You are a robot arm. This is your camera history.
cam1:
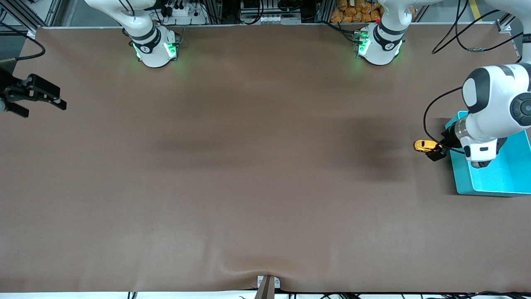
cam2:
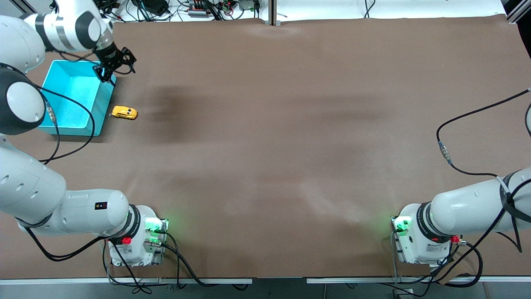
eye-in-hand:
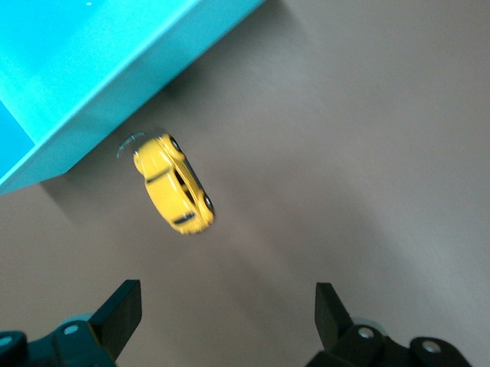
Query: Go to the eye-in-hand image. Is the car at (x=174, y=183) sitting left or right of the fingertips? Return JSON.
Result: {"result": "left"}
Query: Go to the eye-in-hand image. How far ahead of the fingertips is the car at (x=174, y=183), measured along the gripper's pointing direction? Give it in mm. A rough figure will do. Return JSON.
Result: {"result_mm": 127}
